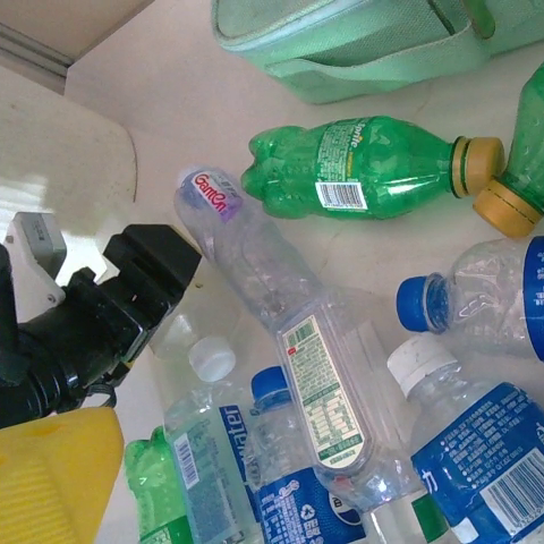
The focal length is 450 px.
Moving the yellow cap near 496,204 over to the mint-green case near 332,50 requires a horizontal shift in the frame to the left.
With respect to the green bottle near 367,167, the yellow cap near 496,204 is positioned to the right in the frame.
Considering only the image's vertical axis, the way the mint-green case near 332,50 lies from the yellow cap near 496,204 is up.
Gripper direction (vertical, image) to get closer to the green bottle: up.
